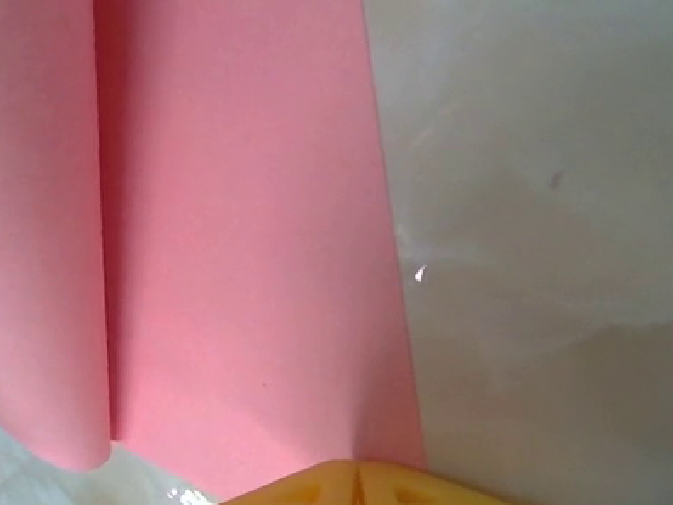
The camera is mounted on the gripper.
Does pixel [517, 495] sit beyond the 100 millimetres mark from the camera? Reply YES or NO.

NO.

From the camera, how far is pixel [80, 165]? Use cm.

Pixel [80, 165] is at a depth of 8.6 centimetres.

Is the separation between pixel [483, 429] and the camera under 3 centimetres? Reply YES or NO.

NO.

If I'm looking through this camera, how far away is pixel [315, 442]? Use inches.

Pixel [315, 442] appears at a camera distance of 3.6 inches.

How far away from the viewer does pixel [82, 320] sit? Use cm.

Pixel [82, 320] appears at a camera distance of 10.4 centimetres.

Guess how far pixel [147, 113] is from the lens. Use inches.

The camera is separated from pixel [147, 113] by 3.2 inches.

